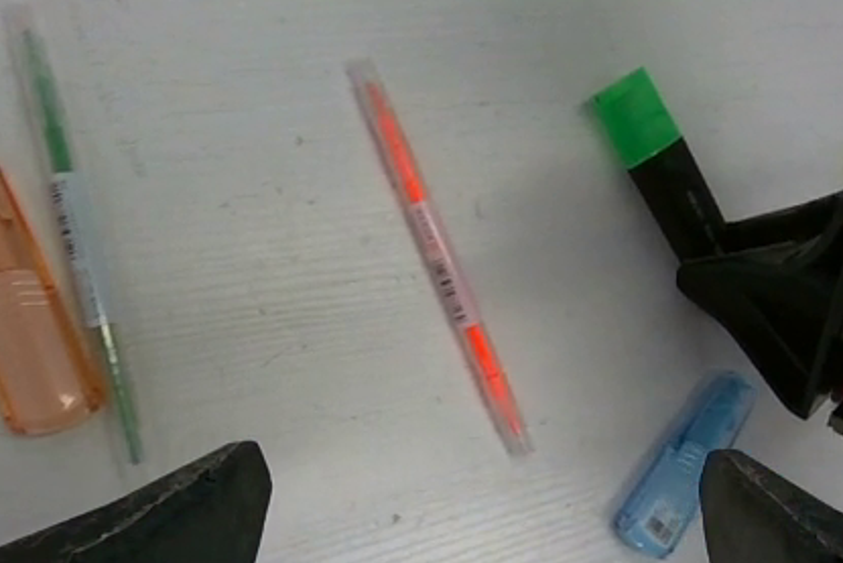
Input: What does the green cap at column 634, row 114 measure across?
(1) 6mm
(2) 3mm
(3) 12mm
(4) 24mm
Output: 4
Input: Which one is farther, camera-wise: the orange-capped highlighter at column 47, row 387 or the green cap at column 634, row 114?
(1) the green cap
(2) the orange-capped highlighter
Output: 1
